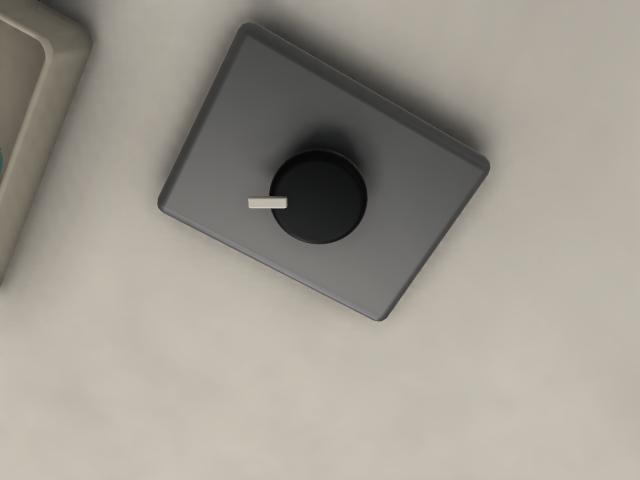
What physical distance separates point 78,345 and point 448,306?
0.21 meters

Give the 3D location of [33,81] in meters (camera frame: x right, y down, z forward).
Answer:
(-0.133, -0.074, 0.284)

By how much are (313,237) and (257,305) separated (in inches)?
2.89

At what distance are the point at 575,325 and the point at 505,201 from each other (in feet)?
0.27

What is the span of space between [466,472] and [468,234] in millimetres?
158

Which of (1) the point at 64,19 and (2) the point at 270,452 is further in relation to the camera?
(2) the point at 270,452

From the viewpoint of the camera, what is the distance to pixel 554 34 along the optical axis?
0.883ft

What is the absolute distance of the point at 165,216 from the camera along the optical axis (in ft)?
1.02

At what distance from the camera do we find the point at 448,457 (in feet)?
1.20

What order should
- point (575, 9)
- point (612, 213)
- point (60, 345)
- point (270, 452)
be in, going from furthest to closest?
point (270, 452) > point (60, 345) > point (612, 213) > point (575, 9)

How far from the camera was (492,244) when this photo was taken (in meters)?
0.31

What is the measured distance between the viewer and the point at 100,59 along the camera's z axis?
0.28m

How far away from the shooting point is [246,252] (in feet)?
0.98

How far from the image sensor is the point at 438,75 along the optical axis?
27.8 centimetres

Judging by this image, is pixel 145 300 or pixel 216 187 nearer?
pixel 216 187

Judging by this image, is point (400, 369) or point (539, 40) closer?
point (539, 40)

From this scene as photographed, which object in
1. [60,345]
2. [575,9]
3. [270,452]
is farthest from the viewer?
[270,452]

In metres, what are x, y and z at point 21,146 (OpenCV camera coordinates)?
(-0.124, -0.039, 0.254)

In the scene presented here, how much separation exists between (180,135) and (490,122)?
148 millimetres

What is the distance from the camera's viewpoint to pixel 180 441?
1.215ft

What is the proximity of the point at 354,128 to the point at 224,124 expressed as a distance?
58 mm

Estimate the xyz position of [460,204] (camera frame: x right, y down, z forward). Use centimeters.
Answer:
(6.5, -1.7, 28.4)

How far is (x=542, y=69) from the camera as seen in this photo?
275mm
